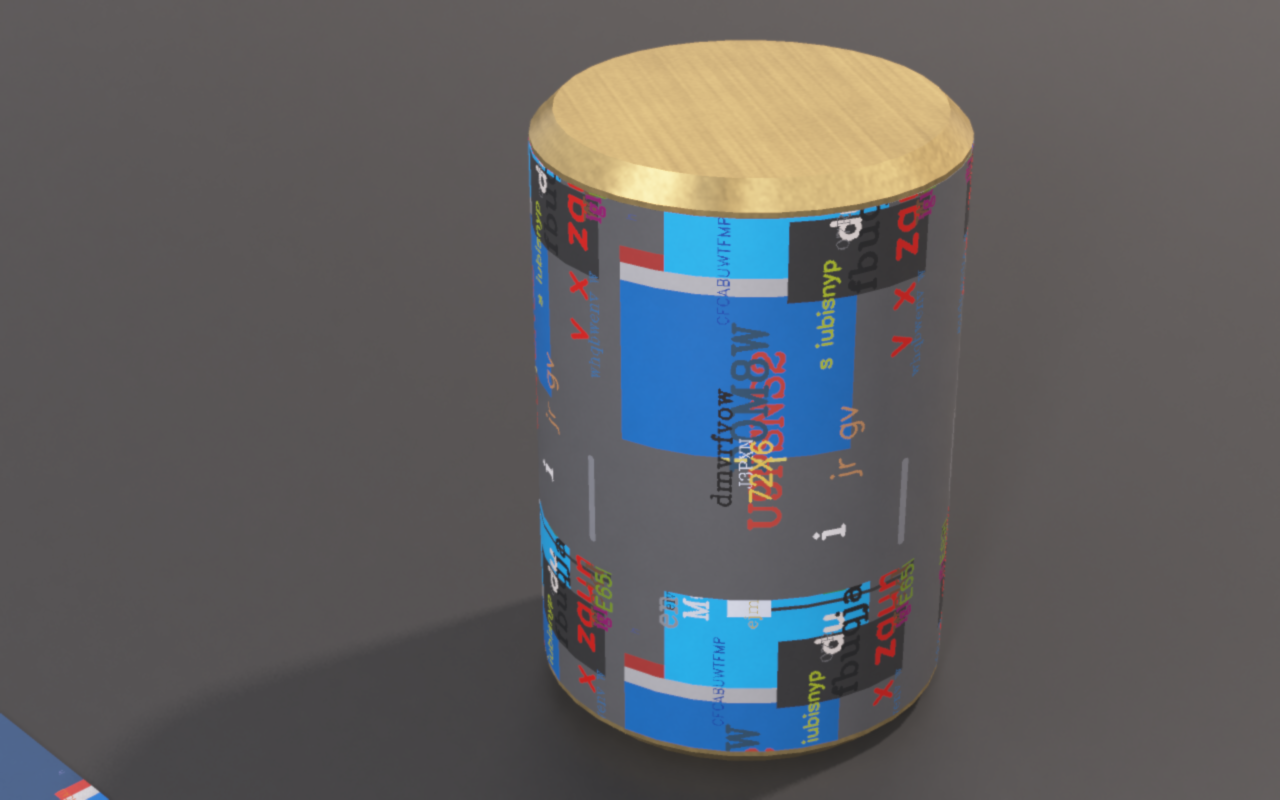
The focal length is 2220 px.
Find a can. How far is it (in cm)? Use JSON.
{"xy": [746, 389], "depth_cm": 35.2}
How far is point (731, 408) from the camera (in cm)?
35.4
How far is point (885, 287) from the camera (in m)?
0.35
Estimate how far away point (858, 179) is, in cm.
34.2
